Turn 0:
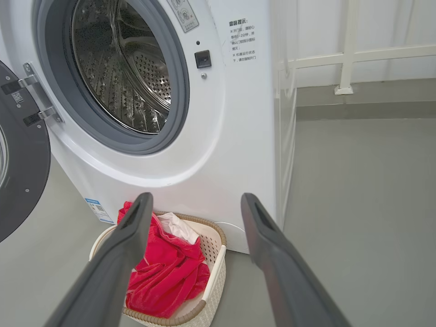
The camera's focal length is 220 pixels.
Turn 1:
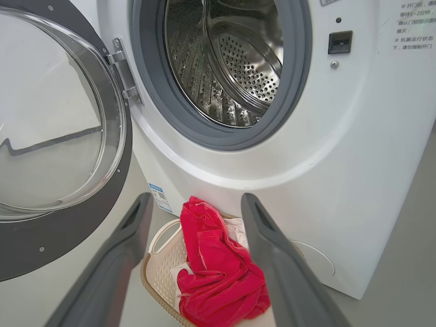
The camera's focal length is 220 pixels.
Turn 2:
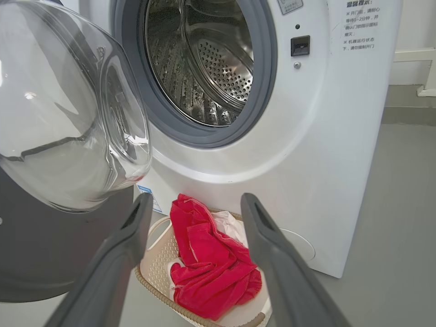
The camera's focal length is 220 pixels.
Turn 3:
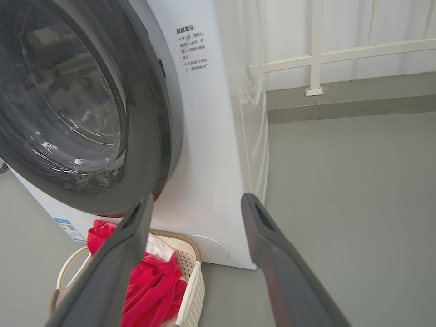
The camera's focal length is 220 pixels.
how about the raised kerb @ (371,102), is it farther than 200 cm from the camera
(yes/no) No
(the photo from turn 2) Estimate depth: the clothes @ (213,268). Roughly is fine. About 48 cm
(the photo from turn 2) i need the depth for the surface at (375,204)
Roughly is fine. About 70 cm
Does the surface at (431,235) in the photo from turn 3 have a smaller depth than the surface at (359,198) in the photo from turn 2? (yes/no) No
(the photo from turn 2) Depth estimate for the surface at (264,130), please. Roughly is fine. About 41 cm
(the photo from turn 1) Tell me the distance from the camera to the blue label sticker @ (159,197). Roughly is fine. About 73 cm
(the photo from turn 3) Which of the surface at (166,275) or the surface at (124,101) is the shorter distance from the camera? The surface at (124,101)
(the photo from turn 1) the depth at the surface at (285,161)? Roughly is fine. About 39 cm
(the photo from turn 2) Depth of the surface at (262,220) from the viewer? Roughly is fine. About 9 cm
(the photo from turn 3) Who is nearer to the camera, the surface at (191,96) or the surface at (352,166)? The surface at (191,96)
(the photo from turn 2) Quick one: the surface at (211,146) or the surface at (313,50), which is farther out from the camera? The surface at (211,146)
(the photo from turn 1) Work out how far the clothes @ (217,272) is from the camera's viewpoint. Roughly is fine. About 46 cm
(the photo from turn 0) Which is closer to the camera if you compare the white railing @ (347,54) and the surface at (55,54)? The surface at (55,54)
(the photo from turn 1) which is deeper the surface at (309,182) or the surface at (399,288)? The surface at (399,288)
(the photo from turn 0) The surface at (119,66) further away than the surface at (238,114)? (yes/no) Yes
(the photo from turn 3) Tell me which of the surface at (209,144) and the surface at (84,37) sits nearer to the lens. The surface at (84,37)
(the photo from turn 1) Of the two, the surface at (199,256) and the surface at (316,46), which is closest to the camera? The surface at (316,46)
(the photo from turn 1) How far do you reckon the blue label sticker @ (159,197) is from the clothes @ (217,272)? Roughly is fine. About 35 cm
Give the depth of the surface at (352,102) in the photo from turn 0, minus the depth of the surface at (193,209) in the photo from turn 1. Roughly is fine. 57 cm
